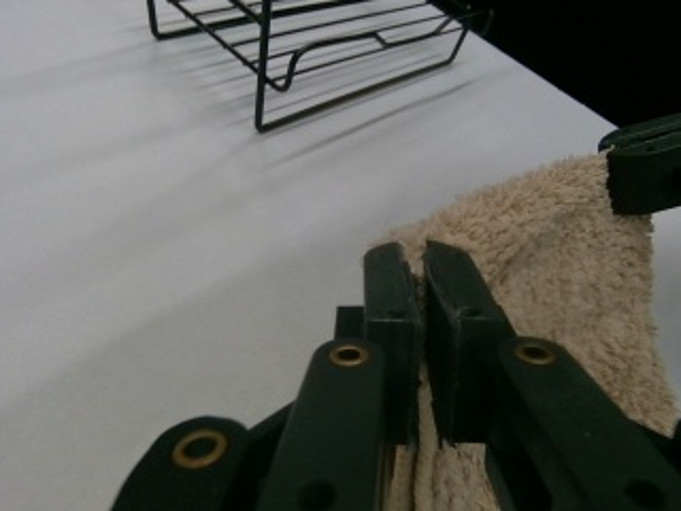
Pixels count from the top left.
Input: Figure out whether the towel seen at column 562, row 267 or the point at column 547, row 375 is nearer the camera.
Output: the point at column 547, row 375
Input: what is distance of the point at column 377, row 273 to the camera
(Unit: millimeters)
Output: 95mm
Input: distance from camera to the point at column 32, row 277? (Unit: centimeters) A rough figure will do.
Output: 18cm
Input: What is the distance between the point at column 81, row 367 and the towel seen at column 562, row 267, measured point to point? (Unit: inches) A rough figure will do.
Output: 7in
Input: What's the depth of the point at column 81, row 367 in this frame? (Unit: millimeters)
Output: 167mm
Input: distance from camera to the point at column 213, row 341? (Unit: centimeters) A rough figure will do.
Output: 18cm
